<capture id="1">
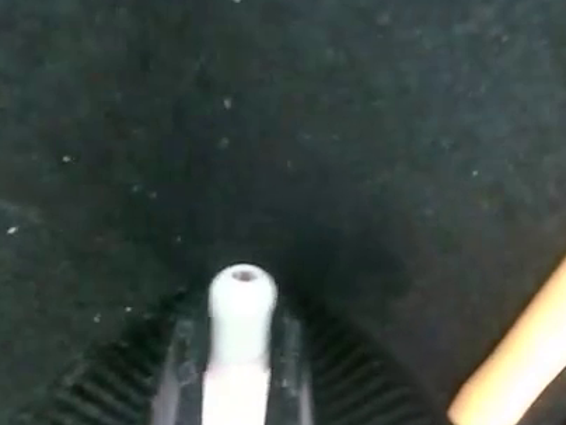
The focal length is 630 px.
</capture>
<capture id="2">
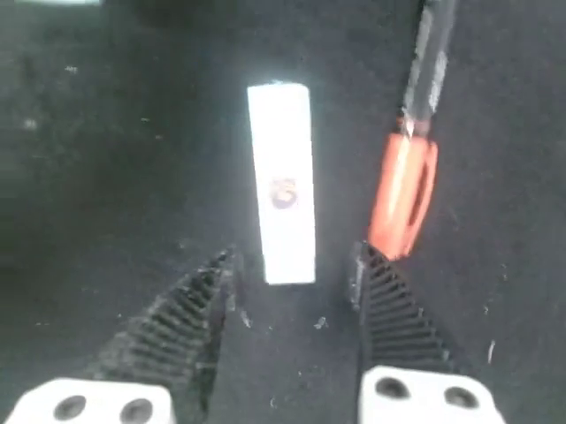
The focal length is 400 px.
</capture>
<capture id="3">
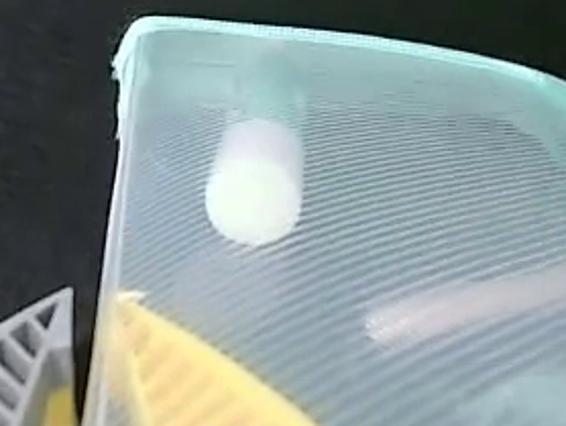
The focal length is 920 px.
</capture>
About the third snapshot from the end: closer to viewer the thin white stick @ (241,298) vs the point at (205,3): The point at (205,3)
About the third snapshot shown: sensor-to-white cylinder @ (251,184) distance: 0.21 m
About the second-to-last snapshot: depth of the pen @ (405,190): 0.14 m
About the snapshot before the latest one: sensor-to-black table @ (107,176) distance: 0.13 m
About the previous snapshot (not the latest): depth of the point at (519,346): 0.16 m
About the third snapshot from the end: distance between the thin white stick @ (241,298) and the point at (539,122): 0.06 m
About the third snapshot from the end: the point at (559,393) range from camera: 0.13 m
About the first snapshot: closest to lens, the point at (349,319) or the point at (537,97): The point at (537,97)
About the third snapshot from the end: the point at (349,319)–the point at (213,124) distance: 0.05 m
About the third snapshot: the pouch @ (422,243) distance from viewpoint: 0.21 m
